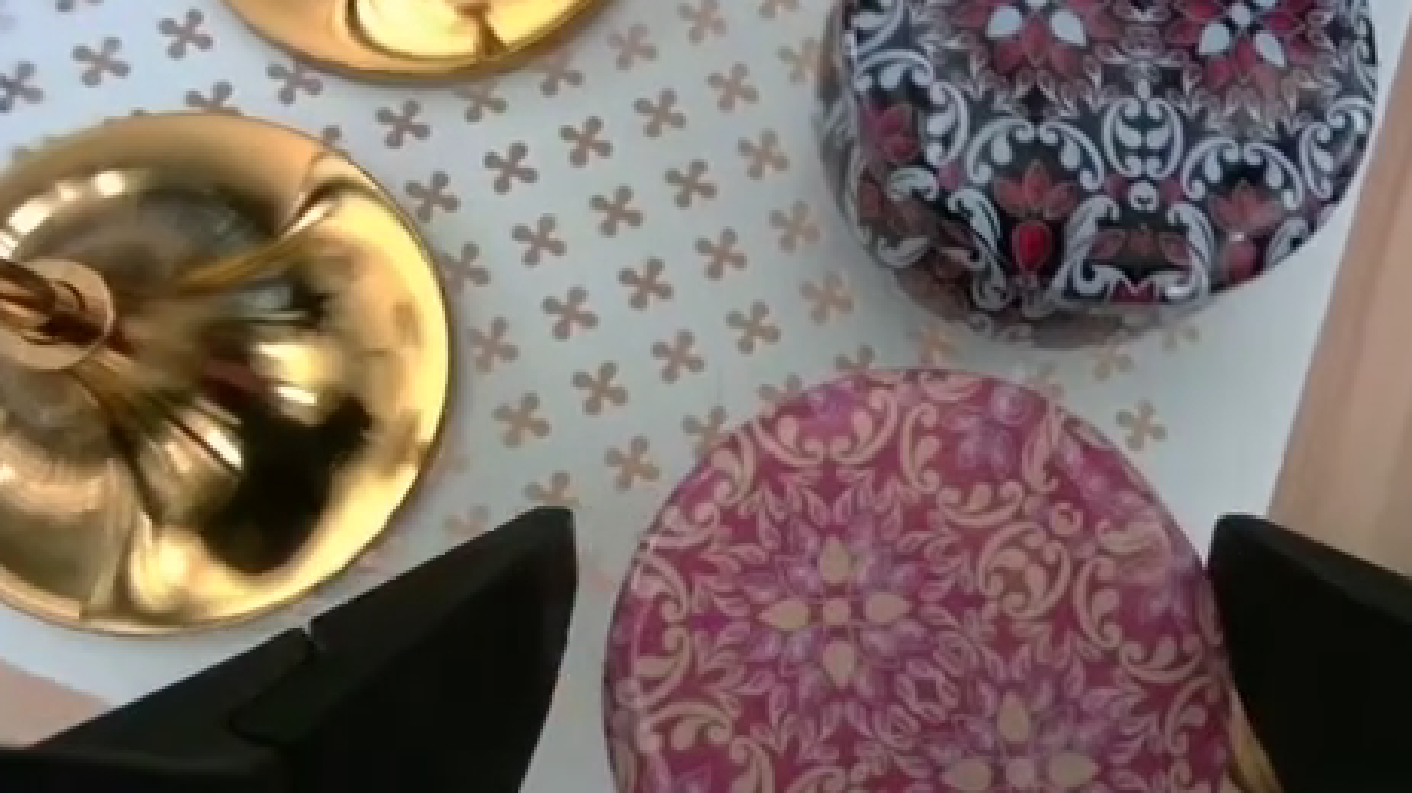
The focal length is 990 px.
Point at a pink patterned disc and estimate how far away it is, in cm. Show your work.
Position in the image: (925, 632)
Endpoints: (608, 645), (1221, 645)
Size in pixels = 1221 - 608 = 613 px
True size ≈ 5.9 cm
Depth = focal length × true size / size in pixels = 990 × 5.9 / 613 = 9.5 cm
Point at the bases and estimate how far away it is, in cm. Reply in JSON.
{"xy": [160, 404], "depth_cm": 11.5}
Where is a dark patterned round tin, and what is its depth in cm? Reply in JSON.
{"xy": [1108, 71], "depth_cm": 10.4}
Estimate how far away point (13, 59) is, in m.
0.133
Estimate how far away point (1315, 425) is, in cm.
31.4
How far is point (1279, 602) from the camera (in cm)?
9.2
